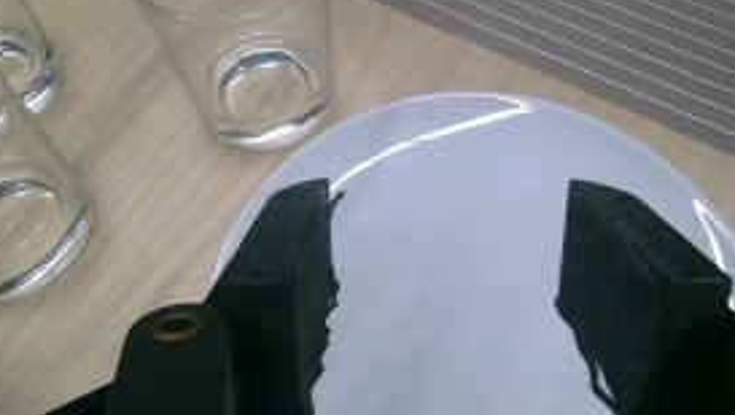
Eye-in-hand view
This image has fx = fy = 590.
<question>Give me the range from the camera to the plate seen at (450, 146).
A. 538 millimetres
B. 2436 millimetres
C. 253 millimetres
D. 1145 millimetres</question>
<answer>C. 253 millimetres</answer>
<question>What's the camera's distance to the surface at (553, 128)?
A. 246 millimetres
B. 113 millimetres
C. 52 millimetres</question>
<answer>A. 246 millimetres</answer>
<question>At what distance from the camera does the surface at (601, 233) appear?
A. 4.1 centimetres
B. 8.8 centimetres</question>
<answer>B. 8.8 centimetres</answer>
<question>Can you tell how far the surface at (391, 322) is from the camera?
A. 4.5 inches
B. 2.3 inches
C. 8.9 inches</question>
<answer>C. 8.9 inches</answer>
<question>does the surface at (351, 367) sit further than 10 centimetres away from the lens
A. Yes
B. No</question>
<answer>A. Yes</answer>
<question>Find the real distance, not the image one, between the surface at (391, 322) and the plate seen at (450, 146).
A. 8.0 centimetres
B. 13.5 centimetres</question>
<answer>A. 8.0 centimetres</answer>
